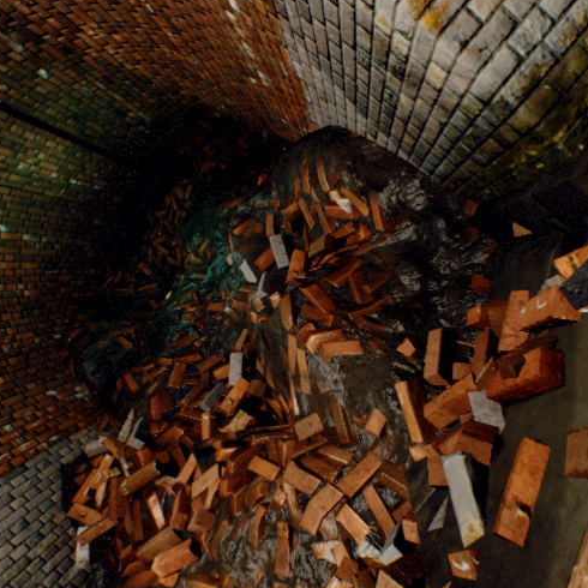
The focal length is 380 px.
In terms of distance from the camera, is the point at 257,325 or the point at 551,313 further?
the point at 257,325

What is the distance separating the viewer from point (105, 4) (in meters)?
3.37

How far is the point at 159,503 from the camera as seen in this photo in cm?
309

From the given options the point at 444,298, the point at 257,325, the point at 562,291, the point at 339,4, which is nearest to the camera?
the point at 562,291

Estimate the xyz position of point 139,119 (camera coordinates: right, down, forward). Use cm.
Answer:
(-206, -235, 552)

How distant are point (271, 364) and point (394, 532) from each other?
4.96 feet

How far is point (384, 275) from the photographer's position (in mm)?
2617

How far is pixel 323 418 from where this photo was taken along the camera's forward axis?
248 cm

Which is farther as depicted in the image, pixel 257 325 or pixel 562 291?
pixel 257 325

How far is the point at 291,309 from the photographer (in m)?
2.66

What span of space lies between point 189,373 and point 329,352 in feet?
7.17

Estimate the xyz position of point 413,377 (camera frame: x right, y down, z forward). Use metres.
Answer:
(0.68, 0.48, 2.10)

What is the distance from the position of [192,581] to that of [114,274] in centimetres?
555

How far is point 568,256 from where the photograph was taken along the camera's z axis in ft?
3.90

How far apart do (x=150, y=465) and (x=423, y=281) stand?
261 cm

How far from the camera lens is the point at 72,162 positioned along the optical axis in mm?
5334

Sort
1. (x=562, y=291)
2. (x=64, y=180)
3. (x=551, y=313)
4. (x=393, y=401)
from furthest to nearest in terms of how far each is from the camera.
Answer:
(x=64, y=180)
(x=393, y=401)
(x=551, y=313)
(x=562, y=291)

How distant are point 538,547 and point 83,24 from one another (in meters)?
4.77

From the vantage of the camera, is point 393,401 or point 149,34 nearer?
point 393,401

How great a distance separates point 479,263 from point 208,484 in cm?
239

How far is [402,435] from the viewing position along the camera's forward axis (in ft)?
6.66

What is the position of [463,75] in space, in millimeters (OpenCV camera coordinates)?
(622, -793, 1379)

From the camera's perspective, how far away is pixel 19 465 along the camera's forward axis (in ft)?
13.7
